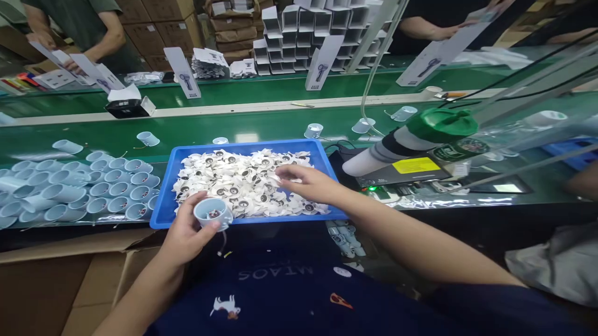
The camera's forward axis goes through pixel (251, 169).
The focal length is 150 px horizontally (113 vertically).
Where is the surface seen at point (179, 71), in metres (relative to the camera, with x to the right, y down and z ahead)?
(-0.318, -0.576, 0.653)

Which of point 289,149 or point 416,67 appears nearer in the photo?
point 289,149

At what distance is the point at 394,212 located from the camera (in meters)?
0.212

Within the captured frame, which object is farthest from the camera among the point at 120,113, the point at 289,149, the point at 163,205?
the point at 120,113

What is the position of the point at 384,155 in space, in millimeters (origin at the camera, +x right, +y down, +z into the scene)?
(225, -31, 247)

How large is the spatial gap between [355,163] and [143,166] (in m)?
0.599

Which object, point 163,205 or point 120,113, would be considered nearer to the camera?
point 163,205

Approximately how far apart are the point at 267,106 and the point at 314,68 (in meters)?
0.303

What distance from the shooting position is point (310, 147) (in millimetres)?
472

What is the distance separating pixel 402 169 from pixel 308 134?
302mm

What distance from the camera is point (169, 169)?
414 mm

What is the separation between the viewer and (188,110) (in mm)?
723

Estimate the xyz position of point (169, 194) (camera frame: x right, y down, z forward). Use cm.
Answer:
(-21.4, 8.7, 38.6)

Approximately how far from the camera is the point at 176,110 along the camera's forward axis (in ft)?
2.332

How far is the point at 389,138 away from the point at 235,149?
37.1 centimetres

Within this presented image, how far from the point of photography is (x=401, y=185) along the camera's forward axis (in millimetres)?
390

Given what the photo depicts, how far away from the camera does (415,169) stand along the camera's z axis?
0.394 meters

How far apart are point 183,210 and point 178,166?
0.263 metres

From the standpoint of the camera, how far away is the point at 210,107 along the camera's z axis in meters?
0.721

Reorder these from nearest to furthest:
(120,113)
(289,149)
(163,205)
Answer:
(163,205)
(289,149)
(120,113)

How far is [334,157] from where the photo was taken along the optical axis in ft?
1.520

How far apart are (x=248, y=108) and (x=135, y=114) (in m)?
0.519

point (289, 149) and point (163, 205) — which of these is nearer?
point (163, 205)
